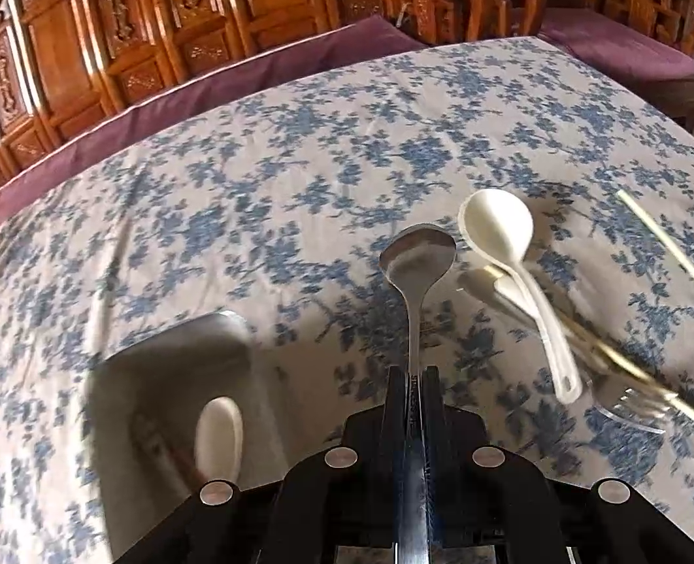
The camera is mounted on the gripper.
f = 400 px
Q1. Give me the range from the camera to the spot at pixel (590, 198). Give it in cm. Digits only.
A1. 31.2

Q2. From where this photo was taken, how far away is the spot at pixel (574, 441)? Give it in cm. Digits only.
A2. 19.7

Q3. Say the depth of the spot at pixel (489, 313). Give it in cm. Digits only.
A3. 26.3

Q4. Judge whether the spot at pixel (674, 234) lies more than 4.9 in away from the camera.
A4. Yes.

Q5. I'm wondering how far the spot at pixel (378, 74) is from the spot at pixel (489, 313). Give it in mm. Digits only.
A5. 425

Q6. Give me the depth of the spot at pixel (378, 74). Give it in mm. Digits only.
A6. 531

